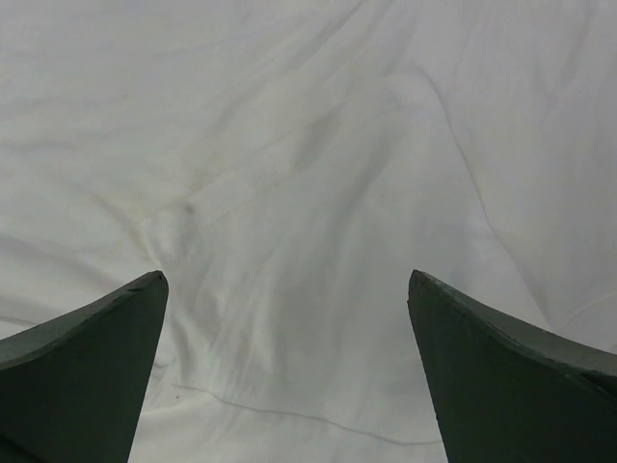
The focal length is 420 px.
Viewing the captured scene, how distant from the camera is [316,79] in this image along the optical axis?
235mm

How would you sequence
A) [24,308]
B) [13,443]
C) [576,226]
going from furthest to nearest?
[24,308], [576,226], [13,443]

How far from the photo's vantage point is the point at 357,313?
0.709 ft

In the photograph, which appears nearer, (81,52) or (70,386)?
(70,386)

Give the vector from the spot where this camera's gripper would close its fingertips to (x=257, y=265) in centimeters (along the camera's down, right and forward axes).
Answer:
(0.1, -2.0, 7.6)

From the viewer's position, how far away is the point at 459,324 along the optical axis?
0.348ft

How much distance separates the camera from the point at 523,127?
219mm

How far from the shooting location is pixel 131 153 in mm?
243

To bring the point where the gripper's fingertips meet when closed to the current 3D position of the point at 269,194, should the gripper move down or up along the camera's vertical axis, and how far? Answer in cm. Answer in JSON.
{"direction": "up", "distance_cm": 3.8}

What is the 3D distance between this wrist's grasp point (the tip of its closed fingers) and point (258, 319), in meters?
0.08

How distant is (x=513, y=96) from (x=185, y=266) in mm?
197

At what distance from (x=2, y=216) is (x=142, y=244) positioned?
9.6 cm

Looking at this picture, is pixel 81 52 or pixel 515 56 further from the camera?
pixel 81 52

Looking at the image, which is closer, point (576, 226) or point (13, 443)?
point (13, 443)

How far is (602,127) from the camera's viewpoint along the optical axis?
0.703ft

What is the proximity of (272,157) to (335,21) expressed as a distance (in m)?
0.09

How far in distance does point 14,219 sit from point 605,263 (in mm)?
327

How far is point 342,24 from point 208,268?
0.16 metres

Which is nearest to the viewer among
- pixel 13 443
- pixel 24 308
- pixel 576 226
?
pixel 13 443

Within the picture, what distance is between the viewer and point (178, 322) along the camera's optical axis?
22.6cm

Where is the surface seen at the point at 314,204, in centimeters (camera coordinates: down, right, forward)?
(-1.4, 0.3, 22.6)

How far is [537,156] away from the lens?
0.22 meters

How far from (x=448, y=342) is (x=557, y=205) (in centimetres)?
13.7

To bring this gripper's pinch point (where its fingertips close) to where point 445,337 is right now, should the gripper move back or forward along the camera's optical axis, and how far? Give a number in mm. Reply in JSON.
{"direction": "back", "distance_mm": 33}

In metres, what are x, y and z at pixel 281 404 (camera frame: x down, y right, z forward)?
(0.090, -0.014, 0.214)

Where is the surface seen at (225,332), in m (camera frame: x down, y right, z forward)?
(0.054, -0.045, 0.222)

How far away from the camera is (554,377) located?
0.07 metres
